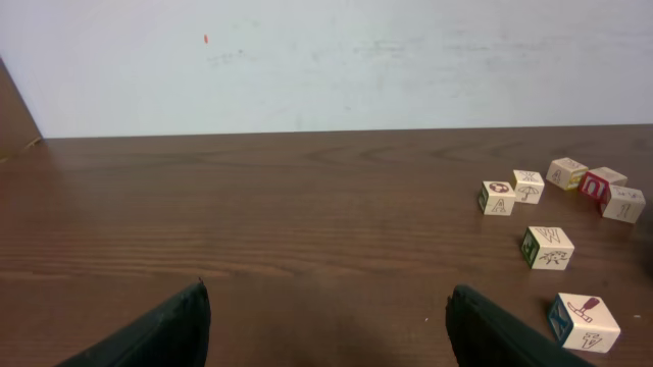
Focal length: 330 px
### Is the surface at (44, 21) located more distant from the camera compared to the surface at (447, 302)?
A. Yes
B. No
A

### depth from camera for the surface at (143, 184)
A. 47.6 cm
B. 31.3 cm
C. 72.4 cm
A

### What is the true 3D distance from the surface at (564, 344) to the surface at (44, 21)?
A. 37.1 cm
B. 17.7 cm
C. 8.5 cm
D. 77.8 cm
D

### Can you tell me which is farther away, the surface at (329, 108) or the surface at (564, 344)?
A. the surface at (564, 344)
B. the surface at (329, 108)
B

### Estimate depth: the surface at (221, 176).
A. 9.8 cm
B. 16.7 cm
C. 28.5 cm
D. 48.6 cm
D

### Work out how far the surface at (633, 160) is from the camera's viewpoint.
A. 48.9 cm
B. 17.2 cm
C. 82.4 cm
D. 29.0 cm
A

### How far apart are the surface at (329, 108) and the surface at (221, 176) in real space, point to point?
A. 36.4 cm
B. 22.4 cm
B

